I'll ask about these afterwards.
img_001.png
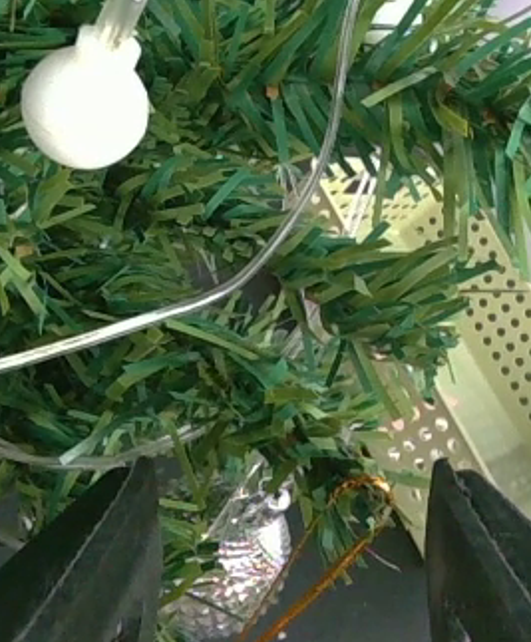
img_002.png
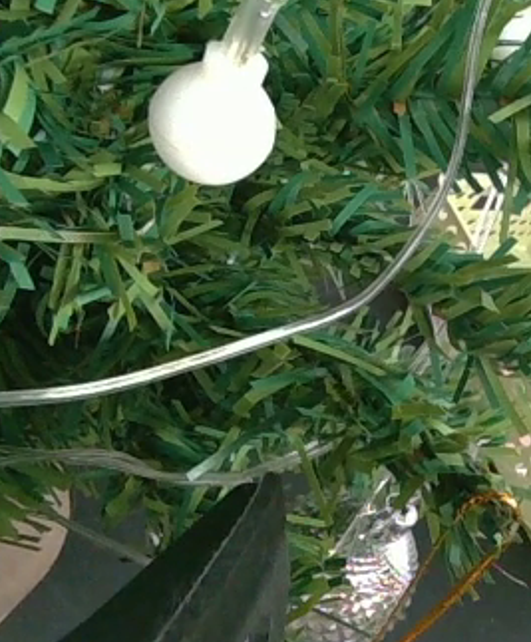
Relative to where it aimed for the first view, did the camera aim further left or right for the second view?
Left
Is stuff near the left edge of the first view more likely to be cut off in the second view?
No
